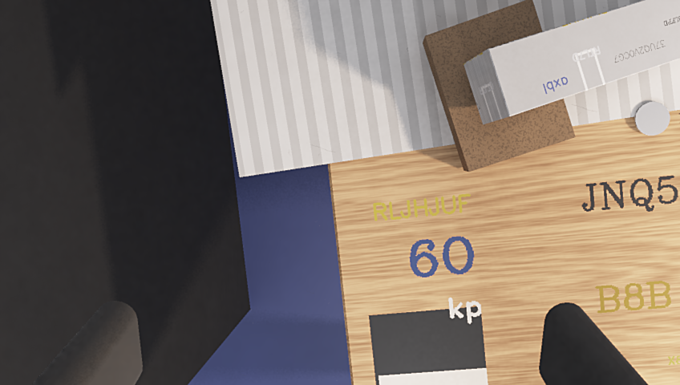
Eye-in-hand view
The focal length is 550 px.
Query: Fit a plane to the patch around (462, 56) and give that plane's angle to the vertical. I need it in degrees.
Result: 90
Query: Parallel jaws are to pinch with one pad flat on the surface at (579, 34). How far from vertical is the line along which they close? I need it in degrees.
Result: 15
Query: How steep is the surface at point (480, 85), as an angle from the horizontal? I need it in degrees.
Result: 75
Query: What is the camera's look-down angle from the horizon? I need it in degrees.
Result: 84
